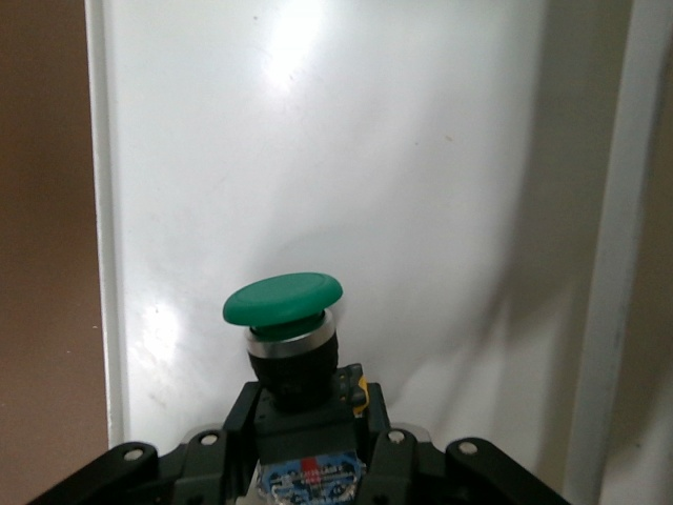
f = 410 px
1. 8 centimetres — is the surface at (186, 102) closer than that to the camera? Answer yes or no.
No
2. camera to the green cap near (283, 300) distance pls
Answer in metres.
0.129 metres
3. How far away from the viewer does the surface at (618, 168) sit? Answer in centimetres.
15.2 centimetres
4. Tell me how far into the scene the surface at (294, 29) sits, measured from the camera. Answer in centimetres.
14.9 centimetres
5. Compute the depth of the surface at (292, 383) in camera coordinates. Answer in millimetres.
128 millimetres
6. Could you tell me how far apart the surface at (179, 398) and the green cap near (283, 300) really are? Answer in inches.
3.2 inches
